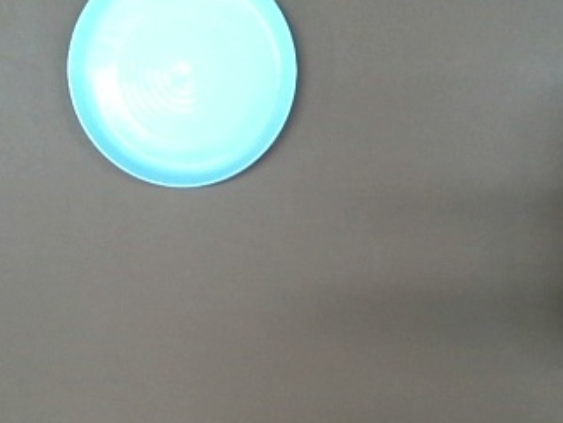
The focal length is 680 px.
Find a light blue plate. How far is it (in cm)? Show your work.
Pixel: (182, 62)
Edges: (67, 69), (296, 69)
Size in the image = 296 − 67 = 229 px
True size ≈ 18.6 cm
Depth = focal length × true size ÷ size in the image = 680 × 18.6 ÷ 229 = 55.2 cm
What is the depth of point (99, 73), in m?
0.56
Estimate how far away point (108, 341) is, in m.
0.60
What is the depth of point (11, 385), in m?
0.61
